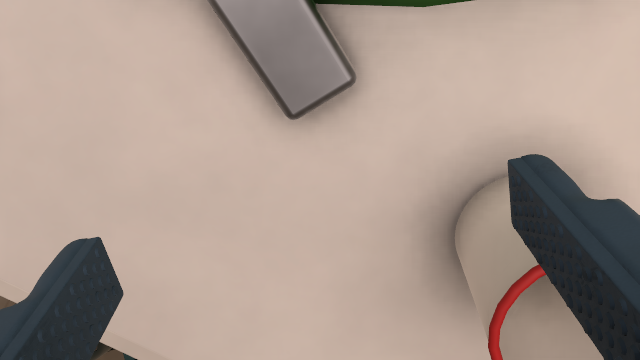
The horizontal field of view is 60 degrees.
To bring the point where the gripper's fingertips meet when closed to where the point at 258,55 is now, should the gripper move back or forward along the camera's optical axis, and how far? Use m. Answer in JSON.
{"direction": "forward", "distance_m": 0.166}

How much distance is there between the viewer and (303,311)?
42.1 cm

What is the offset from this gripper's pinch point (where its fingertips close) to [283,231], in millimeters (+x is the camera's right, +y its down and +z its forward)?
(-22, 23, 241)

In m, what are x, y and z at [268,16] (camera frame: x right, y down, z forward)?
(-0.029, -0.091, 0.309)

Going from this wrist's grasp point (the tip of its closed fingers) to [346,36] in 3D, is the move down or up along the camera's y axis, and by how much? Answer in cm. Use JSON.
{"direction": "up", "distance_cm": 10.1}

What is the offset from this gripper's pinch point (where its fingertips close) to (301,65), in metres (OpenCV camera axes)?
(-0.007, -0.080, 0.168)

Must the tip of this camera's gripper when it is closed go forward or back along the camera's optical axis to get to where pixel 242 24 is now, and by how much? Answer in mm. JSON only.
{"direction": "forward", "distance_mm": 159}

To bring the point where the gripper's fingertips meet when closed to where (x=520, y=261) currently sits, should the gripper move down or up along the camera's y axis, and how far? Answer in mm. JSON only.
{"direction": "down", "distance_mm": 29}

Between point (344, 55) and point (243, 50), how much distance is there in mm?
59

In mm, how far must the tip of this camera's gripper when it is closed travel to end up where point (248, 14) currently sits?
193

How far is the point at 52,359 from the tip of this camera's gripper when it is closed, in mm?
68

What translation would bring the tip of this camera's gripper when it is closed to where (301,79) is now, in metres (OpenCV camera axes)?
(-0.007, -0.073, 0.172)

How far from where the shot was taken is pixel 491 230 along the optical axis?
13.11 inches

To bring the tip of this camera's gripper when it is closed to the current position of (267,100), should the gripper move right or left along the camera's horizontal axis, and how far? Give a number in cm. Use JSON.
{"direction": "left", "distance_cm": 3.0}

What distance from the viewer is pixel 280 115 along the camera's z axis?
1.173ft

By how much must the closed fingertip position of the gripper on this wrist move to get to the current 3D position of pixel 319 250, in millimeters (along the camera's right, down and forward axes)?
(4, 37, 247)

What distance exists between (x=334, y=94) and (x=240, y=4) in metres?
0.074

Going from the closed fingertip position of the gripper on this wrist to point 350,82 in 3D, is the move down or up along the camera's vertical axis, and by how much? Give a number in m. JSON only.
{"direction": "up", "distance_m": 0.071}

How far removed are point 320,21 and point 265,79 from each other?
46 millimetres

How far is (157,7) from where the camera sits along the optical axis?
33.0 centimetres
